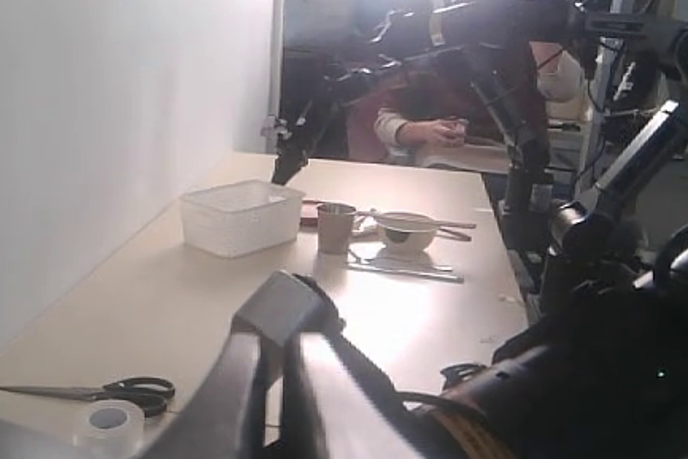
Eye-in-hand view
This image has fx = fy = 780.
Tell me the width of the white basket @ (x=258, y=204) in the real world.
0.19 m.
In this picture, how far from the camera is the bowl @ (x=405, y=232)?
1.23 m.
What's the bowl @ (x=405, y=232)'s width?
0.09 m.
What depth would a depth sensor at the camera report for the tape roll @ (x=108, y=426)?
0.73 m.
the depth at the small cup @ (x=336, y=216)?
1.21 m.
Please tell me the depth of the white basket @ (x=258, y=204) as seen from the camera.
1.27 m.
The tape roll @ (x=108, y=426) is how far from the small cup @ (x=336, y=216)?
0.57 m.
